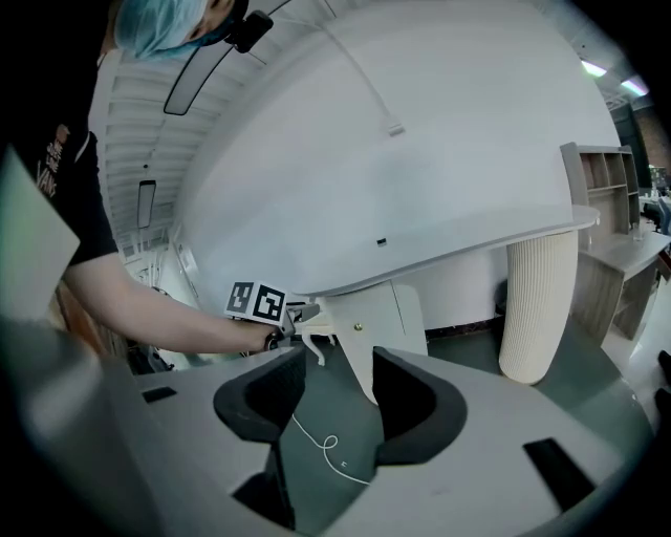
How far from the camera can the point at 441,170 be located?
0.650m

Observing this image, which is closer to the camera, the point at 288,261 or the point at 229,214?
the point at 288,261

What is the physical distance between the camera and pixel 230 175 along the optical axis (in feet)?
4.083

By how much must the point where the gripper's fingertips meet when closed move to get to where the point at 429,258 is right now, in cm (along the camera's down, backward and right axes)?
(-7.3, -22.1, 21.7)

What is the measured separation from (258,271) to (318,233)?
0.798 metres

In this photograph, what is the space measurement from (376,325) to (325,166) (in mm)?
933

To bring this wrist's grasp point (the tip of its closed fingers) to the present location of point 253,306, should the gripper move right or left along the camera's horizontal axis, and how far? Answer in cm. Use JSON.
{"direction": "left", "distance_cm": 12.2}

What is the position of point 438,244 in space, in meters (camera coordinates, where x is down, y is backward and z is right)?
(-0.063, -0.392, 0.284)

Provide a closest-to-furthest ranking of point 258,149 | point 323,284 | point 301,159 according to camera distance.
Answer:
point 323,284
point 301,159
point 258,149

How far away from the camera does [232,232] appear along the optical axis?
146.0 cm

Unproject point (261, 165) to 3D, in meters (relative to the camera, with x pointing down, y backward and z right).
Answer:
(-0.817, -1.063, -0.599)

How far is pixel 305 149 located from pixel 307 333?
124.2 centimetres

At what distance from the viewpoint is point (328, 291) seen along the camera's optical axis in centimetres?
39.8

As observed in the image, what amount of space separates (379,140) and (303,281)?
85.1cm

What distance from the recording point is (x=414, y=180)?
28.55 inches

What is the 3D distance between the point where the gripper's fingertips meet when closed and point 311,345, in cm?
113.8

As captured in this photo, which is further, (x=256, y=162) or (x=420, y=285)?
(x=256, y=162)

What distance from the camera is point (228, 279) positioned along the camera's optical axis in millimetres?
1803

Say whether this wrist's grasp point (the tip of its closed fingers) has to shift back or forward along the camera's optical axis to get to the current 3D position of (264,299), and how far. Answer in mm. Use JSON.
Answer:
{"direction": "forward", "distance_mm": 137}

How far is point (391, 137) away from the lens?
691mm

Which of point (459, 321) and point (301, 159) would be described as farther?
point (301, 159)

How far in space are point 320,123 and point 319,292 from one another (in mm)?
1058

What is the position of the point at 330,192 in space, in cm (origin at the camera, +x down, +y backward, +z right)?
(-46.7, -92.7, -3.6)

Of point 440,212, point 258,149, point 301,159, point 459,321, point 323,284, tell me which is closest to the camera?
point 323,284

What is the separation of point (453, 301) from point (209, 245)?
267.4cm

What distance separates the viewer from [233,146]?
1.124 meters

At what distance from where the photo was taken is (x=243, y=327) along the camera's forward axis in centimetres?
23.4
